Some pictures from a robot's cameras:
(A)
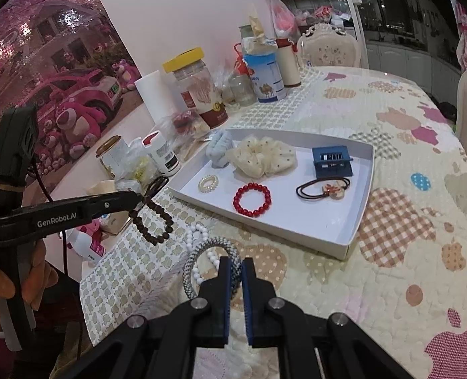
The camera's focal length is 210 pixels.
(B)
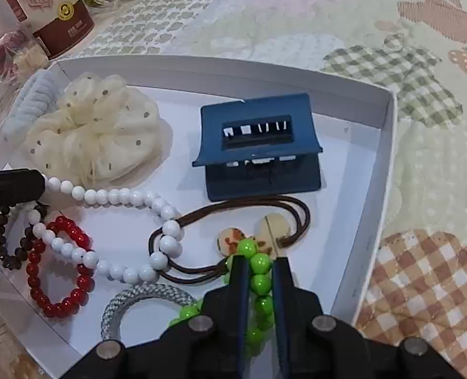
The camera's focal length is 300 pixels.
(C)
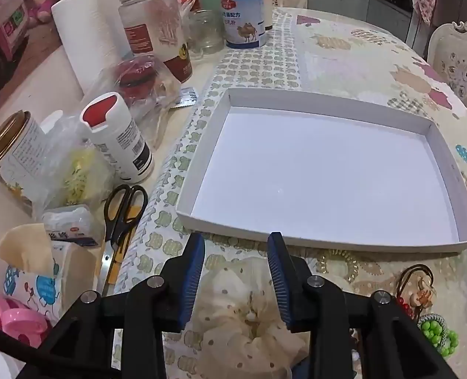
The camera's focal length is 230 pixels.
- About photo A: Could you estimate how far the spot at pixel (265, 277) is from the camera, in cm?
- 22.8 cm
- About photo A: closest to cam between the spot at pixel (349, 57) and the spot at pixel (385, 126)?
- the spot at pixel (385, 126)
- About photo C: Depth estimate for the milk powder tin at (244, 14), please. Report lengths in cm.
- 38.1 cm
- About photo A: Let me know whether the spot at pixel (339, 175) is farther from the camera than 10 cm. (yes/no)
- yes
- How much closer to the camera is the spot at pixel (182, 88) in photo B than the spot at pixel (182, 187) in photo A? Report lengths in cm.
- 19.3 cm
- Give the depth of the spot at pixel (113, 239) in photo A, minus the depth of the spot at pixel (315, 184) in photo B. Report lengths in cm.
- 23.8 cm
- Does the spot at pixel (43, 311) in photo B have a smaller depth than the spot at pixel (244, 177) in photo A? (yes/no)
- yes
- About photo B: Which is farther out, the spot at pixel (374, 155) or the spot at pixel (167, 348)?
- the spot at pixel (374, 155)
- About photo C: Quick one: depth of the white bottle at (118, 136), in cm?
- 20.9 cm
